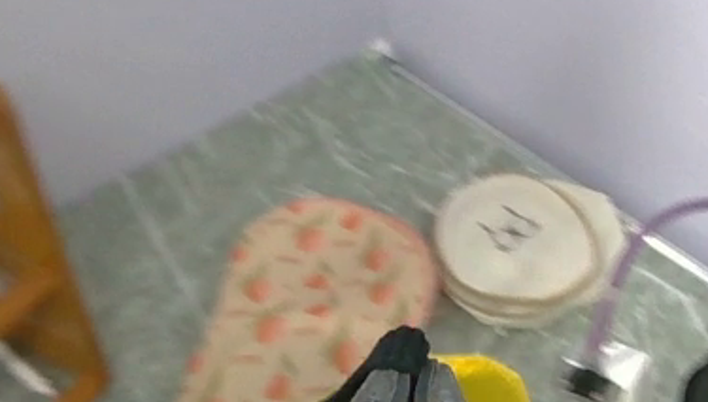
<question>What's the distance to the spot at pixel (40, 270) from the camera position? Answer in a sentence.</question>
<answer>The spot at pixel (40, 270) appears at a camera distance of 21.9 inches.</answer>
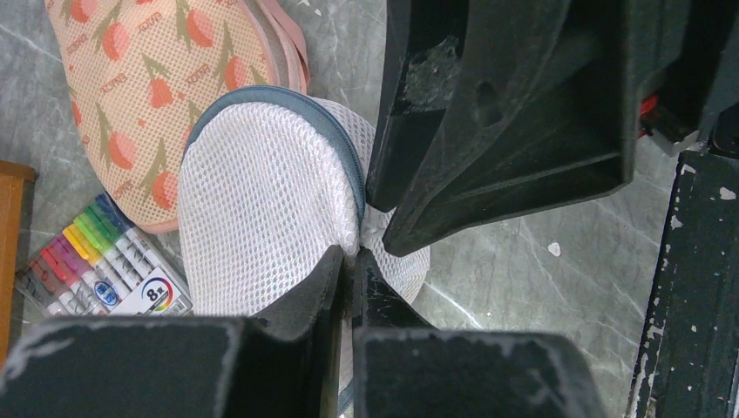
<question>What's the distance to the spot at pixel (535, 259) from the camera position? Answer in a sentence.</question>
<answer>The spot at pixel (535, 259) appears at a camera distance of 11.1 inches.</answer>
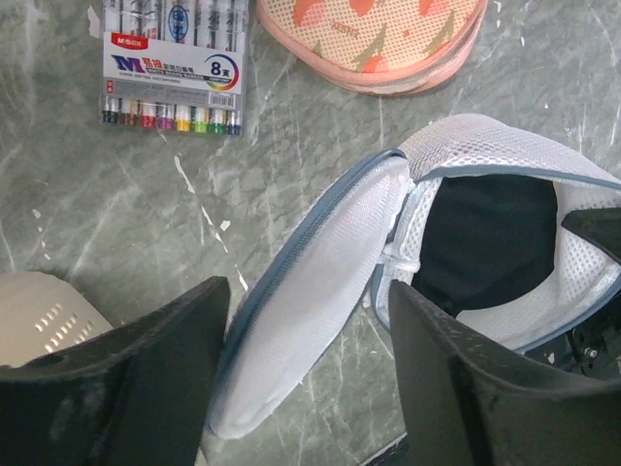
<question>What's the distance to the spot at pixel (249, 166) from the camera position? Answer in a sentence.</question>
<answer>The spot at pixel (249, 166) appears at a camera distance of 13.2 inches.</answer>
